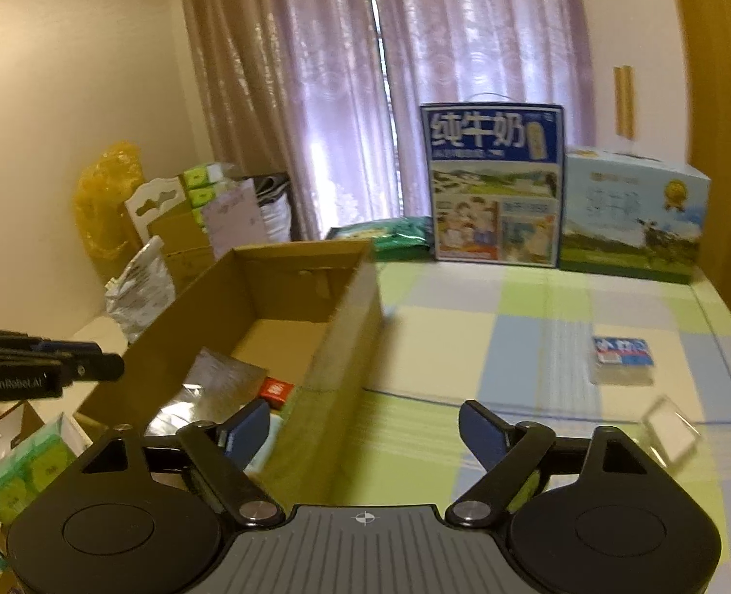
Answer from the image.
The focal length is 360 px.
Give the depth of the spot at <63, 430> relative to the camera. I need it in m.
It's 0.441 m away.
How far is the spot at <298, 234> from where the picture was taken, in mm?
1785 mm.
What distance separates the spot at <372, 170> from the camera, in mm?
Approximately 1586 mm.
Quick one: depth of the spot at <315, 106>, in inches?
Approximately 58.3 in.
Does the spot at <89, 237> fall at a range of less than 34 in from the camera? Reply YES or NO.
NO.
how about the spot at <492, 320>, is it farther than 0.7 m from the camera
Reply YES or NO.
NO.
